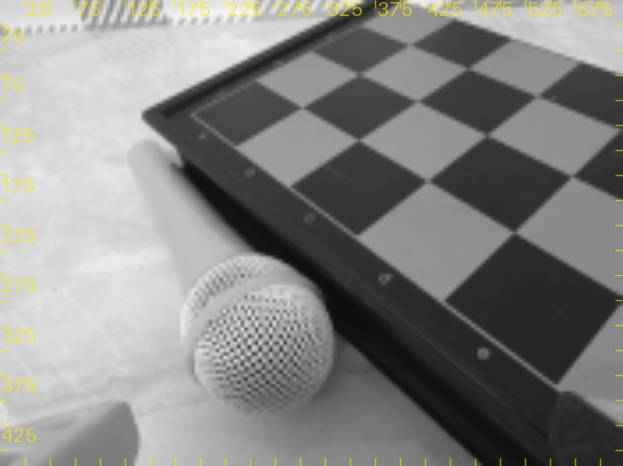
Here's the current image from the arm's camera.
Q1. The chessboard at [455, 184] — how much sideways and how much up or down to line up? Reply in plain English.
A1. Adjust 43 millimetres to the right and 25 millimetres up.

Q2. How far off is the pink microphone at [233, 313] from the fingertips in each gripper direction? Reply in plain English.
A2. 35 millimetres to the left, 1 millimetre up and 41 millimetres forward in the hand's frame.

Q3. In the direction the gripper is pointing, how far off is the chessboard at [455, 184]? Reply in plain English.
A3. 97 millimetres ahead.

